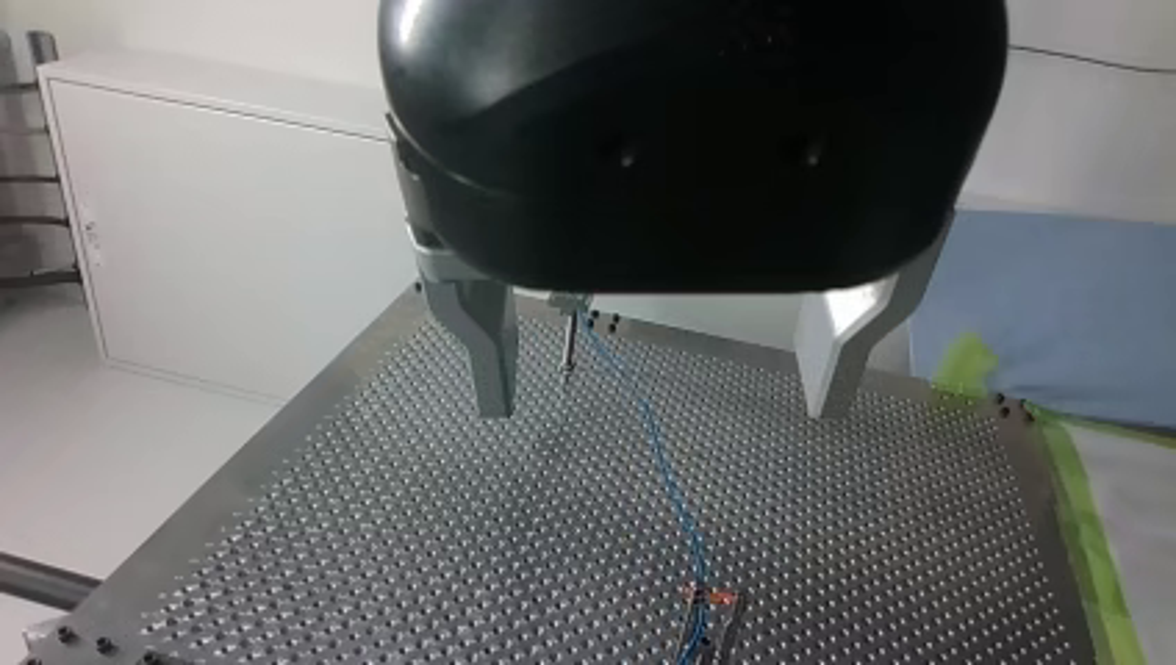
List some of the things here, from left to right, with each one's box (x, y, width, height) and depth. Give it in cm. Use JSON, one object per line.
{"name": "metal rod", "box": [0, 554, 100, 58], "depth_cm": 67.8}
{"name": "metal rack", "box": [0, 30, 80, 258], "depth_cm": 193.2}
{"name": "metal rod", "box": [0, 269, 80, 19], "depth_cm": 218.8}
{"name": "white cabinet", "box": [42, 53, 374, 349], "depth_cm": 177.1}
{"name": "blue cable", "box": [580, 313, 127, 352], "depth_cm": 93.6}
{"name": "blue foam pad", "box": [913, 213, 263, 214], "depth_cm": 120.8}
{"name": "green tape", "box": [932, 332, 244, 333], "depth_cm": 107.4}

